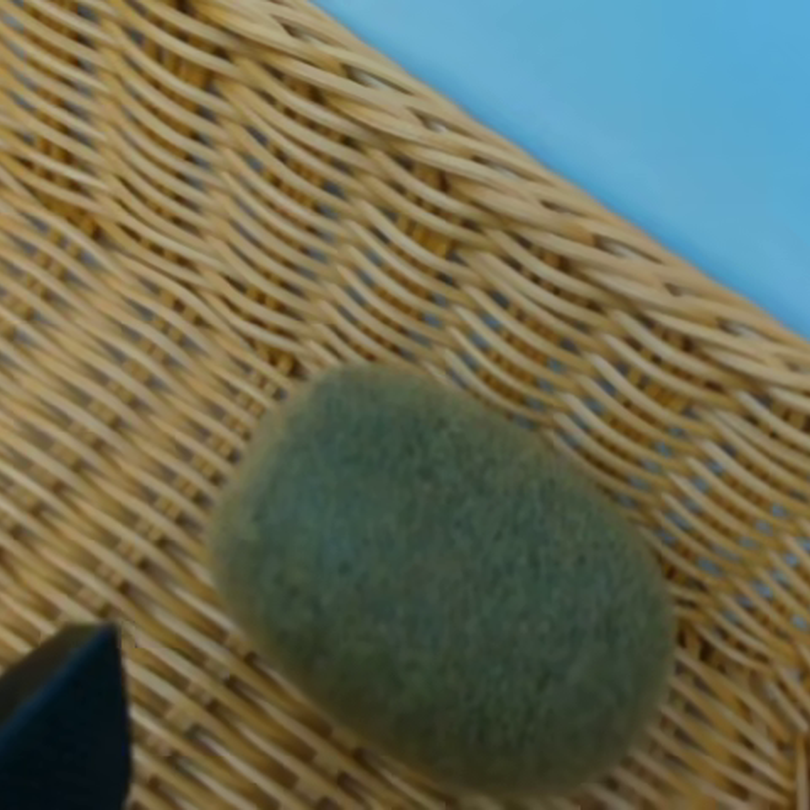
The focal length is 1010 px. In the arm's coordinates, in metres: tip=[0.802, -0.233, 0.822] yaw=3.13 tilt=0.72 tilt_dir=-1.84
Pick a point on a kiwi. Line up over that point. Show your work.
Kiwi: at (446, 574)
Where the gripper would land: (431, 683)
Gap right in the picture ≈ 0.002 m
Gap up in the picture ≈ 0.016 m
Picture right, in the arm's axes = (cos(yaw), sin(yaw)) = (cos(3.13), sin(3.13)) = (-1.000, 0.012)
Picture up, in the arm's axes = (-sin(yaw), cos(yaw)) = (-0.012, -1.000)
Move = gap right × picture right + gap up × picture up = 0.002 × (-1.000, 0.012) + 0.016 × (-0.012, -1.000) = (-0.002, -0.016) m
Target = tip + move = (0.802, -0.233) + (-0.002, -0.016) = (0.800, -0.249) m
Length of the move = √((-0.002)² + (-0.016)²) = 0.016 m
Lined up before the move (within 0.02 m)? 0.016 < 0.02, so yes
